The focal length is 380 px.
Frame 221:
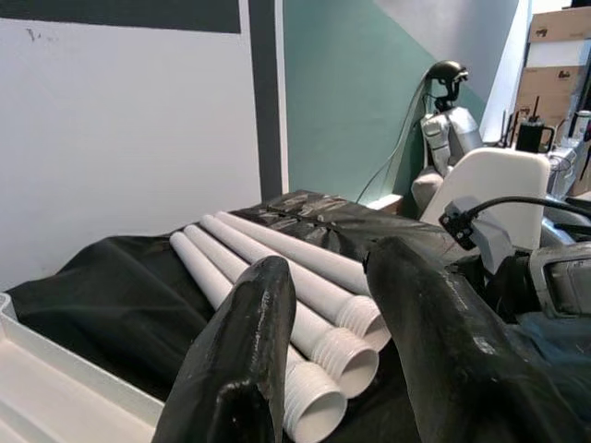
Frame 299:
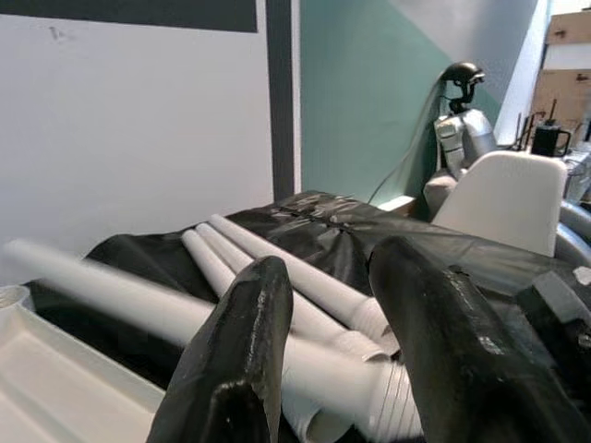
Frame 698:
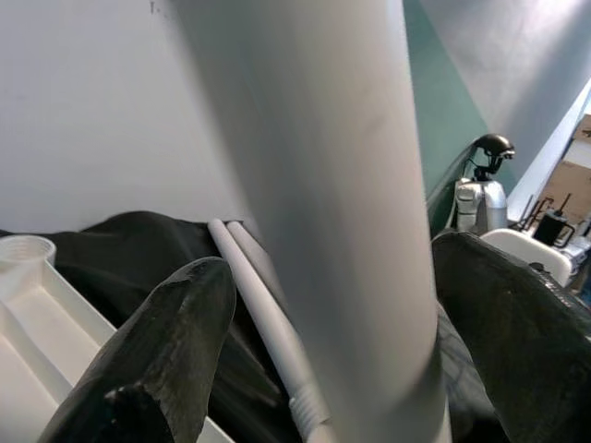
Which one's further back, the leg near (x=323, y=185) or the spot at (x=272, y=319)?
I'd go with the spot at (x=272, y=319).

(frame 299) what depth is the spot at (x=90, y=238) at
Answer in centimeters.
Depth: 50.1 cm.

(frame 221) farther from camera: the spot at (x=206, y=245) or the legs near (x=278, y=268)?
The spot at (x=206, y=245) is further.

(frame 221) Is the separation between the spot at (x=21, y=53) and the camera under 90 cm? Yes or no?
yes

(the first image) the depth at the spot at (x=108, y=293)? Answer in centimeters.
41.4 cm.

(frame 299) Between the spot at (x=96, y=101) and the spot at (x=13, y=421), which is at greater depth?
the spot at (x=96, y=101)

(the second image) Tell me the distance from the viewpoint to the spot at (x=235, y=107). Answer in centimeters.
Its depth is about 65.6 cm.

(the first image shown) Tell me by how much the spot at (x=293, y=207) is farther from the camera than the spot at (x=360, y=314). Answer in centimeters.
Roughly 37.1 cm.

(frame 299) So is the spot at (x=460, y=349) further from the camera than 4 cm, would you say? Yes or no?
yes

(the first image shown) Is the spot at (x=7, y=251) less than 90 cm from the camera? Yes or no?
yes

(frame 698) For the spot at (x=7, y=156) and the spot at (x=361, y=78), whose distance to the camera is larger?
The spot at (x=7, y=156) is further away.

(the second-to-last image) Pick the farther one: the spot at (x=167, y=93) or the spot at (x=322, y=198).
The spot at (x=322, y=198) is more distant.

